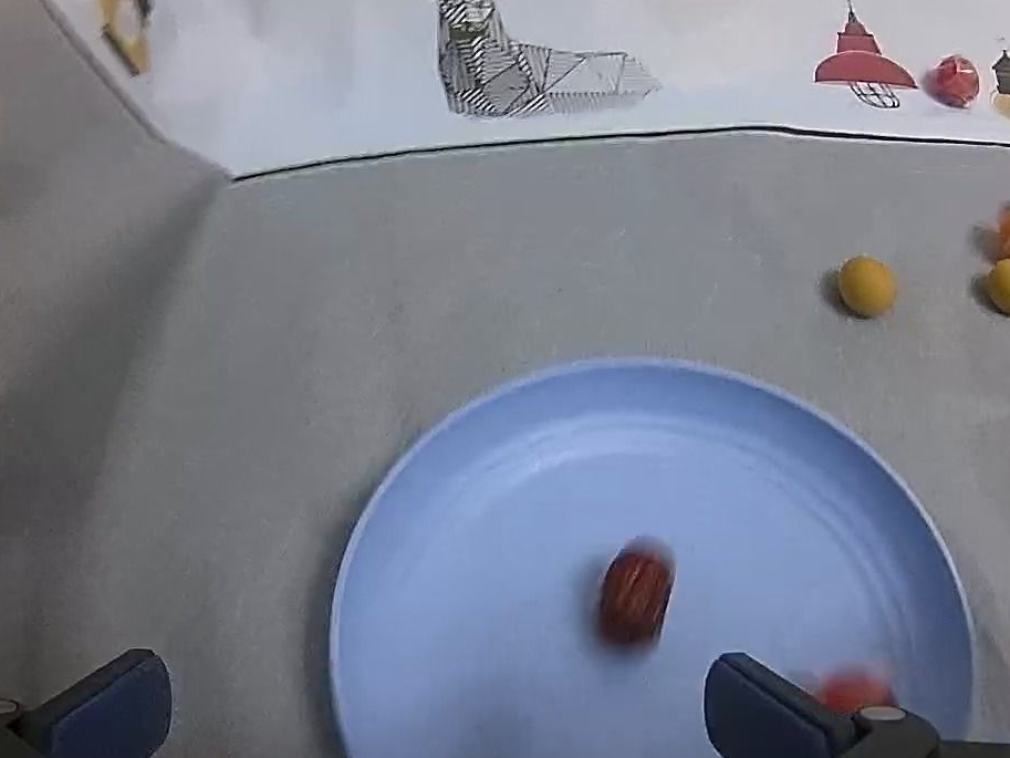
Question: is the blurred date thinner than 0.048 m across
(Y/N)
Answer: Y.

Question: Tell me the distance from the viewpoint to the blurred date.
Answer: 0.237 m.

Question: How long is the blurred date from one end to the other?
Answer: 0.035 m.

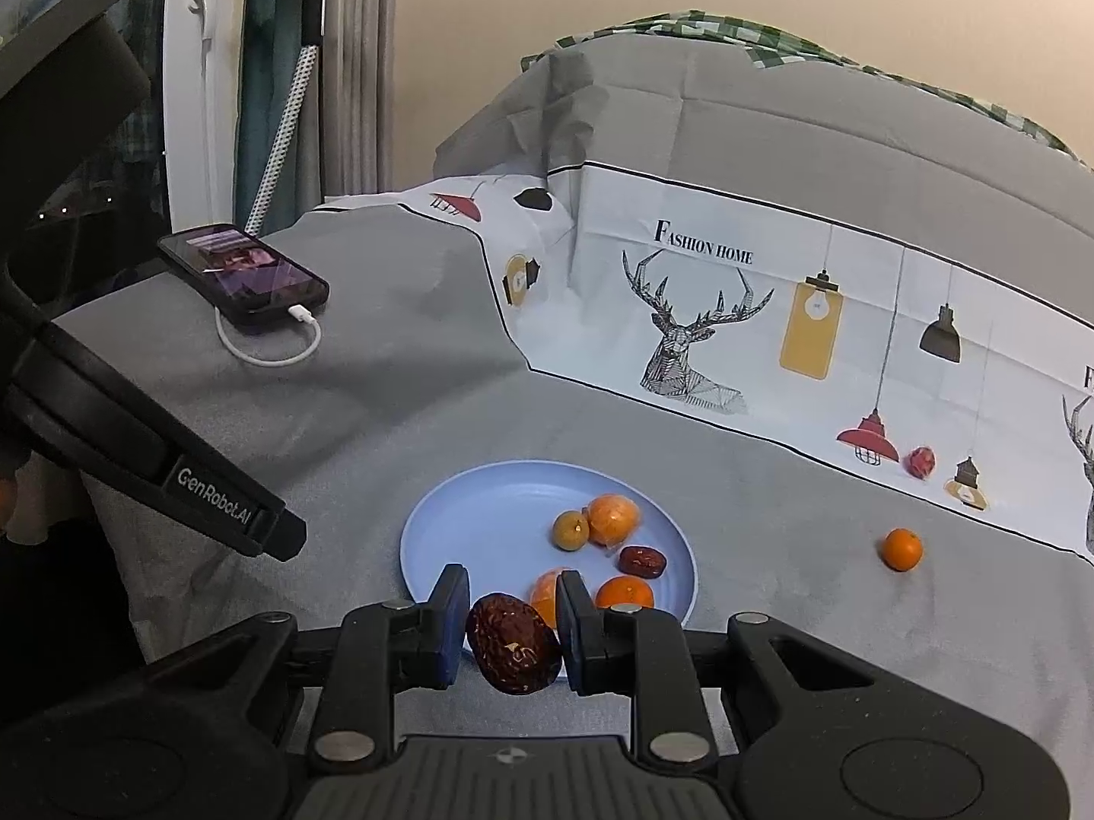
Question: Tell me the distance from the viewpoint to the wrinkled dark red date.
Answer: 0.119 m.

